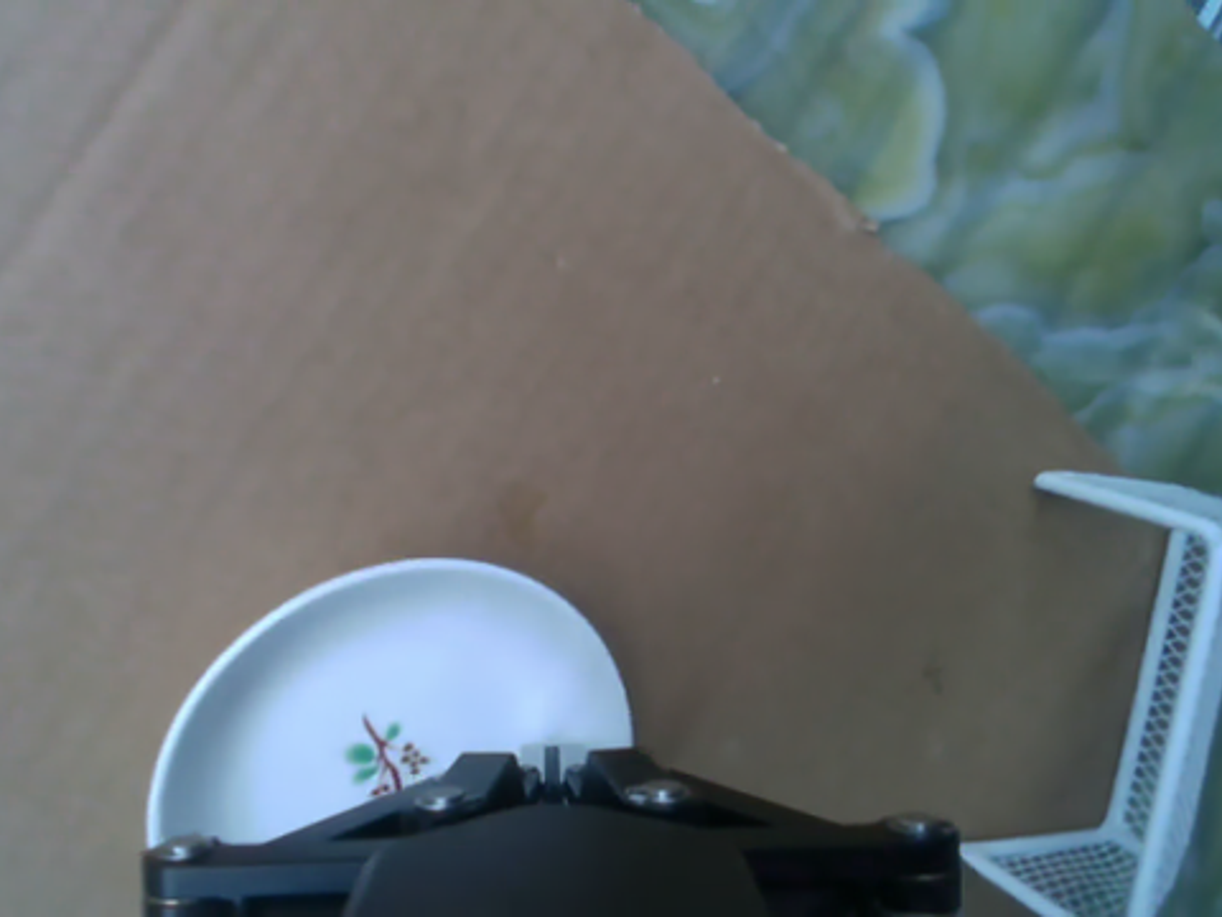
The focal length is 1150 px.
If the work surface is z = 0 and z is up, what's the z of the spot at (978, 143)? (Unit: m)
About 0.000 metres.
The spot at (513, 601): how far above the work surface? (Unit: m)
About 0.033 metres.
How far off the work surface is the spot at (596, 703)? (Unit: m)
About 0.033 metres.
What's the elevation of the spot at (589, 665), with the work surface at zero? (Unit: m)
About 0.034 metres.
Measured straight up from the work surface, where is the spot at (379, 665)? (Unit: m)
About 0.025 metres.
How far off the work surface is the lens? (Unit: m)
About 0.234 metres.
